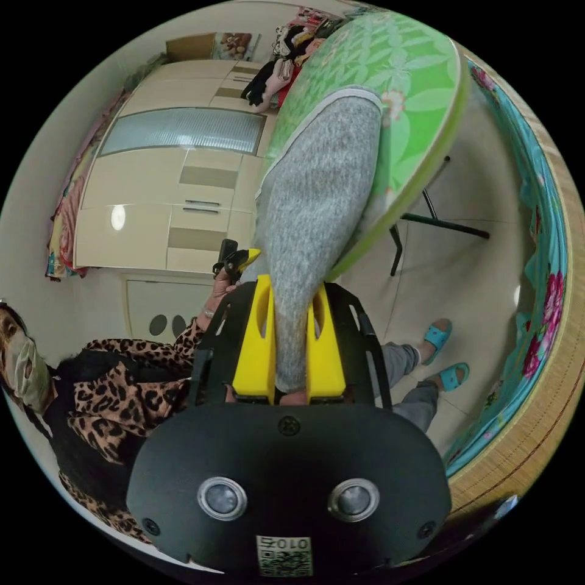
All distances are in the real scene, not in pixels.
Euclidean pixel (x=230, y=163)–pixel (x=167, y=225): 70.9cm
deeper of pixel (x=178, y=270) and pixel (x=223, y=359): Pixel (x=178, y=270)
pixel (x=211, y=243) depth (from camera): 121.3cm
